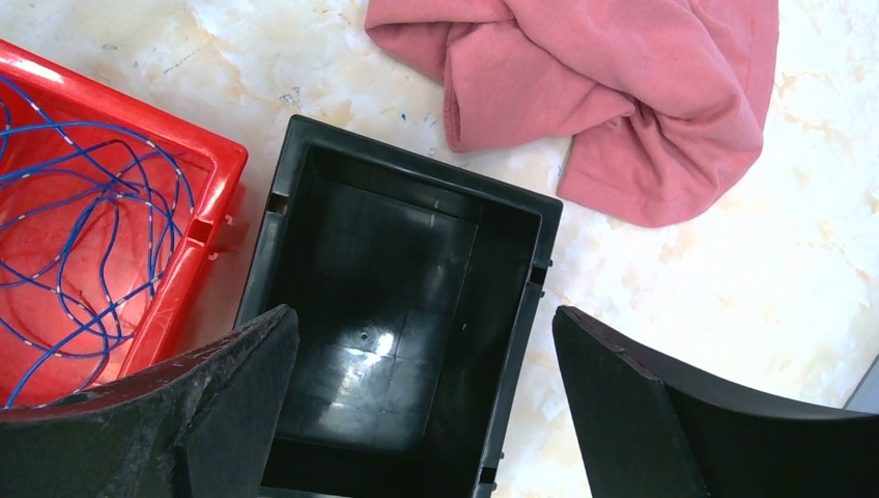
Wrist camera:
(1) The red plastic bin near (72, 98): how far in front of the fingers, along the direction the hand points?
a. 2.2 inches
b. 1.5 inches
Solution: a.
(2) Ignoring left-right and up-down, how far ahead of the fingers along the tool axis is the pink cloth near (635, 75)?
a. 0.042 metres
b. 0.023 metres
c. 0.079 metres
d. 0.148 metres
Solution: d.
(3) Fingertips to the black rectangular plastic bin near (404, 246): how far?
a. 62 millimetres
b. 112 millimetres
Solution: b.
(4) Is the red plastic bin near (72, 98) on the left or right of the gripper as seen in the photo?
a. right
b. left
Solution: b.
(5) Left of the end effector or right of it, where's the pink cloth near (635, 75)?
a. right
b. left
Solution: a.
